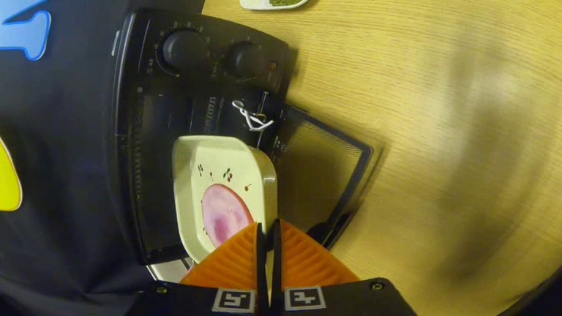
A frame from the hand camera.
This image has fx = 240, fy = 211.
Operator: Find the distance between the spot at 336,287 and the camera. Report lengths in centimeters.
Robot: 7.3
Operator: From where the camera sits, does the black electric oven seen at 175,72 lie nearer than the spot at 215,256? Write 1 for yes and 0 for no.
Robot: 0
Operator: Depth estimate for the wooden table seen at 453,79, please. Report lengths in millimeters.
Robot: 147
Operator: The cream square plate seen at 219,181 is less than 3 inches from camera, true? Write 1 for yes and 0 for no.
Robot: 0
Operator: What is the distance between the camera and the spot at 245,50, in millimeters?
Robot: 193
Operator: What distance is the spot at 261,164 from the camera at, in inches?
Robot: 5.5
